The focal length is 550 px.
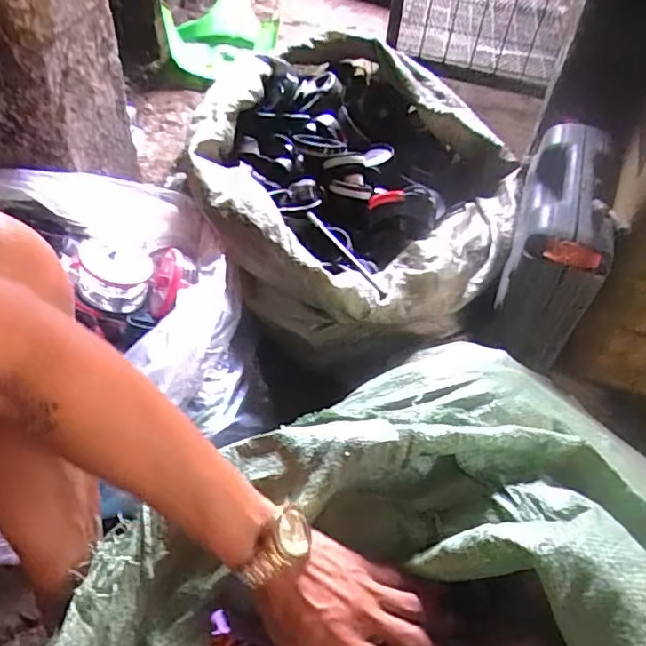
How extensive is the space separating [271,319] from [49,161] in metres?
0.416

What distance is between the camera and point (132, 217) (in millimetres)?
858

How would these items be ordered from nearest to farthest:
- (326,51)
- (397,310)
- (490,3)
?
(397,310) < (326,51) < (490,3)

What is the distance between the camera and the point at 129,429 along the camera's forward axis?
355mm

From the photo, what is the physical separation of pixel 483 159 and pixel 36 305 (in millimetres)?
981

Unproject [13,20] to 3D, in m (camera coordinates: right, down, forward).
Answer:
(-0.396, -0.387, 0.721)

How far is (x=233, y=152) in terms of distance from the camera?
0.936 meters

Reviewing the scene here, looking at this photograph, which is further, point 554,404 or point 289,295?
point 289,295

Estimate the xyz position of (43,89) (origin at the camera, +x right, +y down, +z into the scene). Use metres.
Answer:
(-0.378, -0.316, 0.760)

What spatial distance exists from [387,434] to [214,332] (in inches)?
12.05

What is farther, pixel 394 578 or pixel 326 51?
pixel 326 51

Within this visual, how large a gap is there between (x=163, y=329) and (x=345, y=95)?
0.663m

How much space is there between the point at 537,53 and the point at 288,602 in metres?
1.312

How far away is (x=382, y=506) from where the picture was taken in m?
0.517

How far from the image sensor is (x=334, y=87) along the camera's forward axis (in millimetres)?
1056

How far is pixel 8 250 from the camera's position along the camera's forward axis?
0.415 meters

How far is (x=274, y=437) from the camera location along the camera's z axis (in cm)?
53.1

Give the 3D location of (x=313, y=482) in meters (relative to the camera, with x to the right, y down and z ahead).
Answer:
(-0.009, 0.143, 0.493)

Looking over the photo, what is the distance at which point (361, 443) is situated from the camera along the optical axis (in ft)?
1.610

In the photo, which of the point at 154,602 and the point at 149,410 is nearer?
the point at 149,410

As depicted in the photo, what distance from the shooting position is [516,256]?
0.767 m

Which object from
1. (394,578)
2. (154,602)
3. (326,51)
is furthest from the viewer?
(326,51)

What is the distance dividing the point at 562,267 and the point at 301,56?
69.4cm
